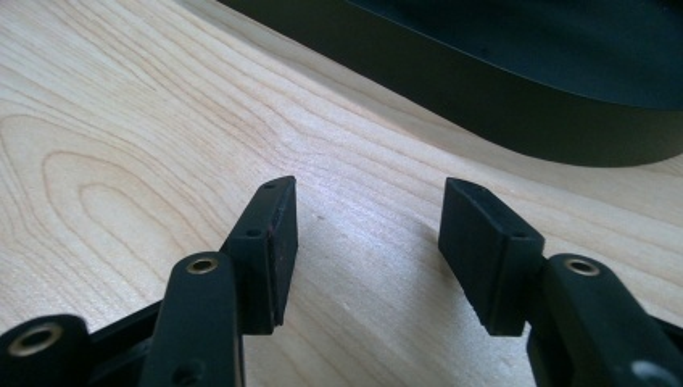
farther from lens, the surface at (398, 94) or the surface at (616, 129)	the surface at (398, 94)
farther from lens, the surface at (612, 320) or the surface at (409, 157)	the surface at (409, 157)
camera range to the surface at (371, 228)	11.3 cm
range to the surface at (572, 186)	12.2 cm
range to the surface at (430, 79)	12.6 cm
